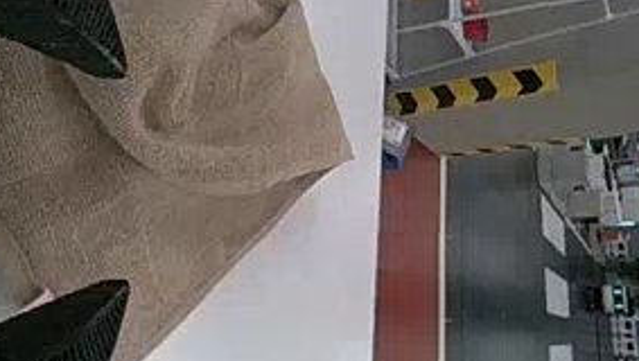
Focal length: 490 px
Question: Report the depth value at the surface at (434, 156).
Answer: 308.0 cm

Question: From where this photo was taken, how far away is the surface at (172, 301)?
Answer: 28.3 cm

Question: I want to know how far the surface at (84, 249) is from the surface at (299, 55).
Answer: 17.4 cm

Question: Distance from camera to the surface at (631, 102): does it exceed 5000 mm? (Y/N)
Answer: N

